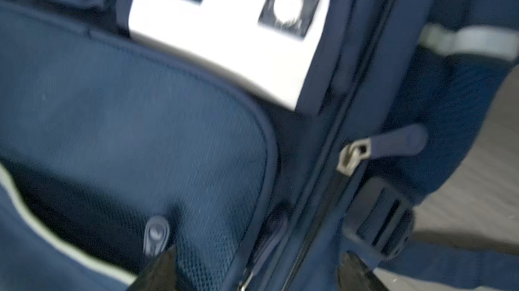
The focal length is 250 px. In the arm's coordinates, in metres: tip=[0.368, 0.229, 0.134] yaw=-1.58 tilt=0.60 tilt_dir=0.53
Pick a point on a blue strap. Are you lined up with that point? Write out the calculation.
Blue strap: at (458, 268)
Spot straight below the gripper: (274, 236)
Gap right in the picture ≈ 0.105 m
Gap up in the picture ≈ -0.041 m
Picture right, in the arm's axes = (cos(yaw), sin(yaw)) = (cos(-1.58), sin(-1.58)) = (-0.009, -1.000)
Picture up, in the arm's axes = (-sin(yaw), cos(yaw)) = (1.000, -0.009)
Move = gap right × picture right + gap up × picture up = 0.105 × (-0.009, -1.000) + (-0.041) × (1.000, -0.009) = (-0.042, -0.105) m
New position = tip + move = (0.368, 0.229) + (-0.042, -0.105) = (0.326, 0.124) m
Length of the move = √((-0.042)² + (-0.105)²) = 0.113 m
Lined up (within 0.02 m)? 0.113 ≥ 0.02, so no
